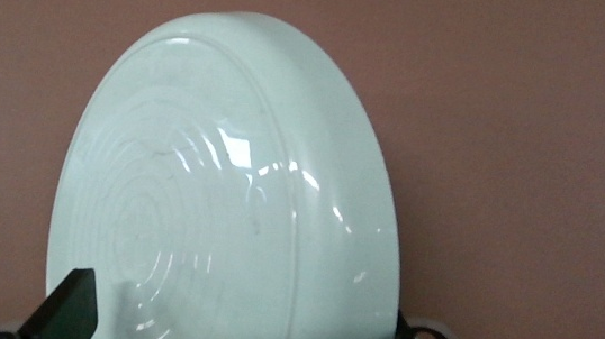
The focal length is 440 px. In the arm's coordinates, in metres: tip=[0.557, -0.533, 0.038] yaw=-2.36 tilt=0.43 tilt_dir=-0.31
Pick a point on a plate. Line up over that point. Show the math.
Plate: pixel (224, 202)
Spot straight below the gripper: (224, 277)
Offset right in the image ≈ 0.014 m
Offset up in the image ≈ 0.023 m
Image right, in the arm's axes = (cos(yaw), sin(yaw)) = (cos(-2.36), sin(-2.36)) = (-0.710, -0.704)
Image up, in the arm's axes = (-sin(yaw), cos(yaw)) = (0.704, -0.710)
Move = offset right × image right + offset up × image up = 0.014 × (-0.710, -0.704) + 0.023 × (0.704, -0.710) = (0.006, -0.026) m
New position = tip + move = (0.557, -0.533) + (0.006, -0.026) = (0.563, -0.559) m
Length of the move = √(0.006² + (-0.026)²) = 0.027 m
Lined up already (within 0.02 m)? 0.027 ≥ 0.02, so no
